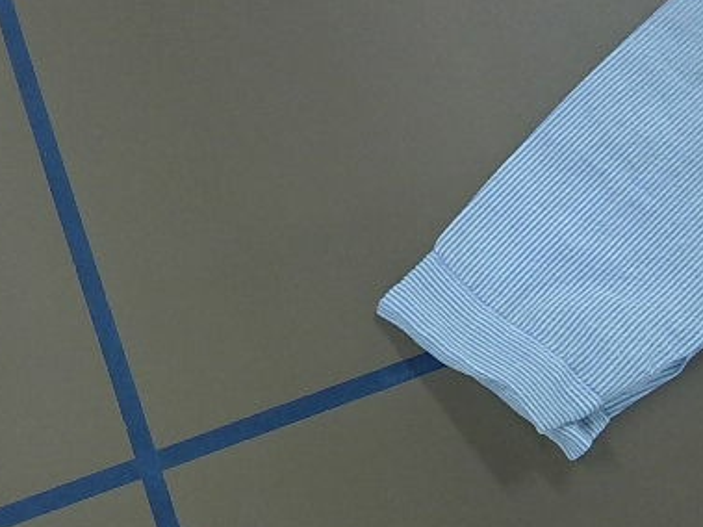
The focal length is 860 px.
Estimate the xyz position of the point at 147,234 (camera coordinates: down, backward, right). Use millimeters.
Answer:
(-14, -419, -99)

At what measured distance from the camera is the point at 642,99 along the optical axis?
43.8cm

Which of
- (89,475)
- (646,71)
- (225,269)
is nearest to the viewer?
(89,475)

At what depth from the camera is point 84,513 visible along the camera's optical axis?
1.262ft

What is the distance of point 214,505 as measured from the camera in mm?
386

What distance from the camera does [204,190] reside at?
425mm

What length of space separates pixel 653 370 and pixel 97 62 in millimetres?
309

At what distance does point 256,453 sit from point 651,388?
0.186 meters

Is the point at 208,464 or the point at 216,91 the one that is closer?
the point at 208,464

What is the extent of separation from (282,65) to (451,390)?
0.183 m

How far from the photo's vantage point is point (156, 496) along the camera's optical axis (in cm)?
38.7

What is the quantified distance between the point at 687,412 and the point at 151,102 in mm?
299

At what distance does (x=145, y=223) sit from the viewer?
0.420 meters

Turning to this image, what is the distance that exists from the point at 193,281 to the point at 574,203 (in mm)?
187

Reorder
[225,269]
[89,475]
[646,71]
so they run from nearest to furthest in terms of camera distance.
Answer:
[89,475] < [225,269] < [646,71]

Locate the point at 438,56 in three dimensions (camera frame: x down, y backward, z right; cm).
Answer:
(-10.4, -44.5, 4.4)

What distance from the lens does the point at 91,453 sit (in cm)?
39.1

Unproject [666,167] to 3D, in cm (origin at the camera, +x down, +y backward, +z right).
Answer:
(-4.6, -42.9, 15.4)

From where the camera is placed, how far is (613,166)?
1.405ft

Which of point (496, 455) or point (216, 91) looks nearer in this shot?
point (496, 455)

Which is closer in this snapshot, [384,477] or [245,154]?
[384,477]

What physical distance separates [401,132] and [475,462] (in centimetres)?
16.5

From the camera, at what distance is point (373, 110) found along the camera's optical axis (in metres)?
0.437
